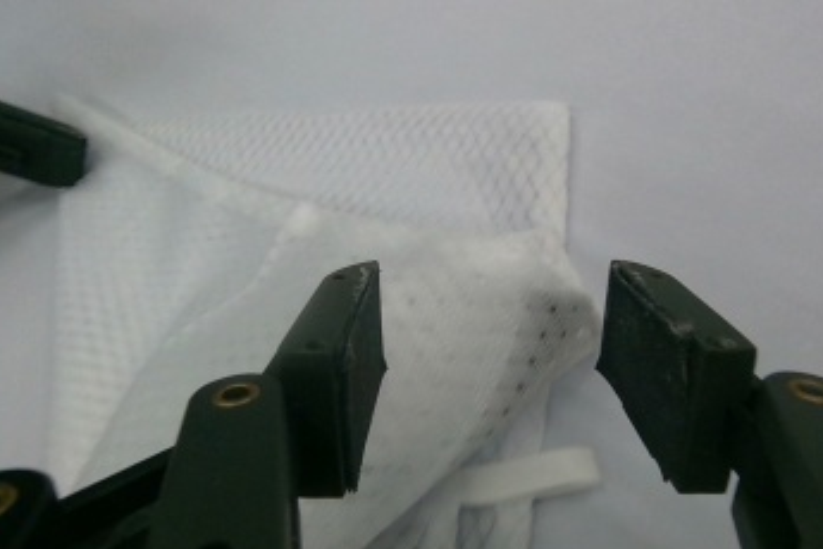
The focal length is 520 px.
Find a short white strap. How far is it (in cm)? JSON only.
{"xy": [559, 471], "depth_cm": 14.9}
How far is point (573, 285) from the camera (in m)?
0.167
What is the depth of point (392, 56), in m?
0.247
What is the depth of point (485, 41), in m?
0.235
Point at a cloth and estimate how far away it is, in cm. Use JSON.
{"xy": [218, 211], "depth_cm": 22.7}
